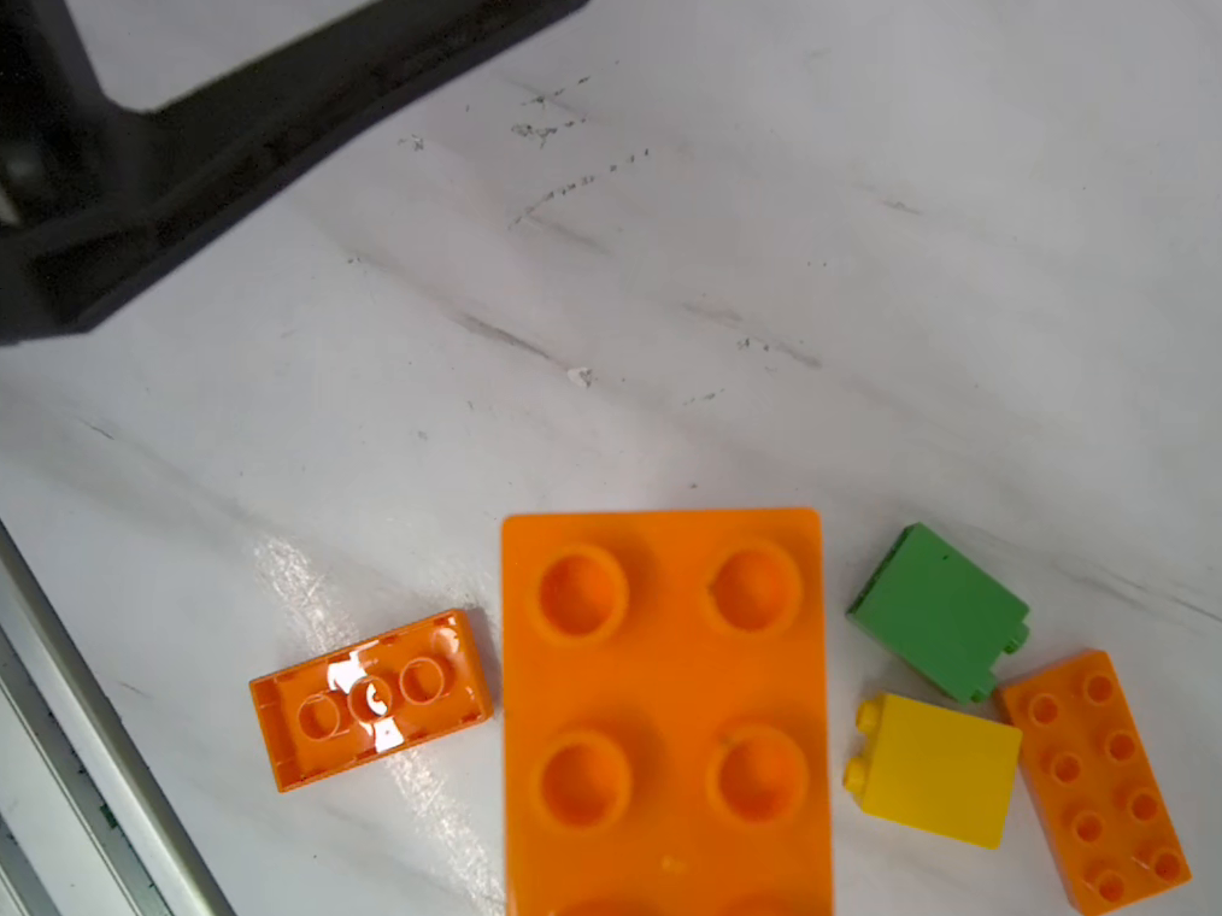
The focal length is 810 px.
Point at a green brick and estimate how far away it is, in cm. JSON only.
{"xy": [933, 606], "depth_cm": 22.4}
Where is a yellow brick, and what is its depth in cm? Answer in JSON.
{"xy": [933, 777], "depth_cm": 22.2}
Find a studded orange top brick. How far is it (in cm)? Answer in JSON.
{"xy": [668, 817], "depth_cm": 7.6}
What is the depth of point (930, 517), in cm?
24.1
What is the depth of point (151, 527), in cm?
24.9
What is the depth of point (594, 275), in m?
0.248
